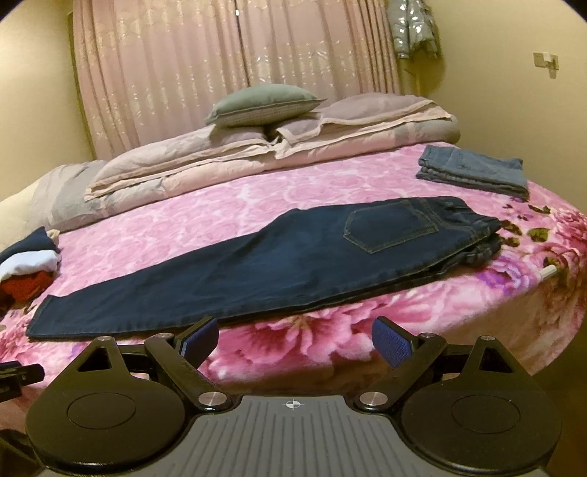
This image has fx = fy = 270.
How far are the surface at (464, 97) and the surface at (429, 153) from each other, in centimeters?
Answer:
149.6 cm
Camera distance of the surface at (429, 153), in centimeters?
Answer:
67.8 cm
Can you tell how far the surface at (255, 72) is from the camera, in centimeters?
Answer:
166.4 cm
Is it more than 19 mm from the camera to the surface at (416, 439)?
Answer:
Yep
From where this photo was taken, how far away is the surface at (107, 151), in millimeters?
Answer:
1787 mm
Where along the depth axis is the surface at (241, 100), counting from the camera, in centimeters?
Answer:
82.8 cm
